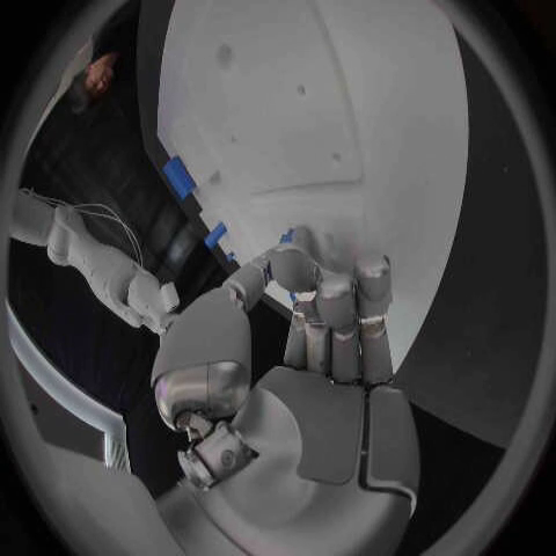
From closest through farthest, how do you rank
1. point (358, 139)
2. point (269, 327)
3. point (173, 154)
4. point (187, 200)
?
point (358, 139) → point (173, 154) → point (187, 200) → point (269, 327)

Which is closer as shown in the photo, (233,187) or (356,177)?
(356,177)

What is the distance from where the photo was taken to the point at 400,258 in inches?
3.52

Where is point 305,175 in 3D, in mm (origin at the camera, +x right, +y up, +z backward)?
(15, 51, -90)

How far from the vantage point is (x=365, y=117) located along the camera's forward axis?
0.177 ft

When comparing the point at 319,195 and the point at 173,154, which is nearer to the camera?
the point at 319,195

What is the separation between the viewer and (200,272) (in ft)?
4.519

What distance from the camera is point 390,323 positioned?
0.138 metres

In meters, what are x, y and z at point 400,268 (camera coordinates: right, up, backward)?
(0.084, 0.006, -0.094)

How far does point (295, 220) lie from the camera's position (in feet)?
0.409

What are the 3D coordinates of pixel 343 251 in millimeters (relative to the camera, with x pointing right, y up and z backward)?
(46, 15, -111)

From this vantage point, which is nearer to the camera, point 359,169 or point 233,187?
point 359,169

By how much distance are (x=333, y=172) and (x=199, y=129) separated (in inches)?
5.77

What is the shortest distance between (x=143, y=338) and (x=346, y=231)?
5.646 ft

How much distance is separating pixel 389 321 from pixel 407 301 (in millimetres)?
38

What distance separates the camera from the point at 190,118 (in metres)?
0.122

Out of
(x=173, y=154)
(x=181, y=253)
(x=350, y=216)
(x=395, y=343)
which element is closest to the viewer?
(x=350, y=216)

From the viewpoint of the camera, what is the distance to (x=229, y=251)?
324 mm

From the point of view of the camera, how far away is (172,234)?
101.9 cm

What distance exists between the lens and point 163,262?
3.495 feet

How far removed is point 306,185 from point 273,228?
60 mm

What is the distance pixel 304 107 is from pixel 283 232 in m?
0.095

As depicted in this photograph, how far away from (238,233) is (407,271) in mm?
213
